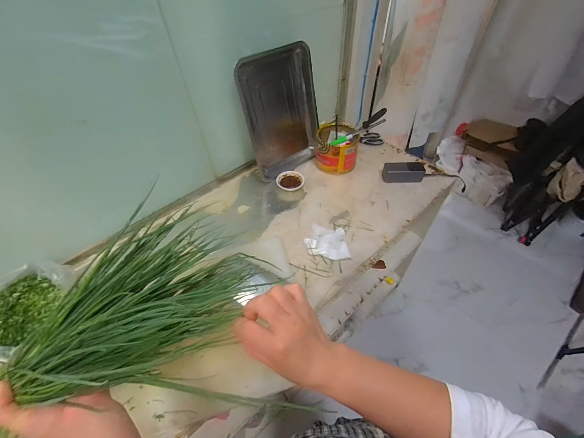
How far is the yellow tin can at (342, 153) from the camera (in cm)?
91.6
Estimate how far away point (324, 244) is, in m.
0.71
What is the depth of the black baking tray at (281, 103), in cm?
84.6
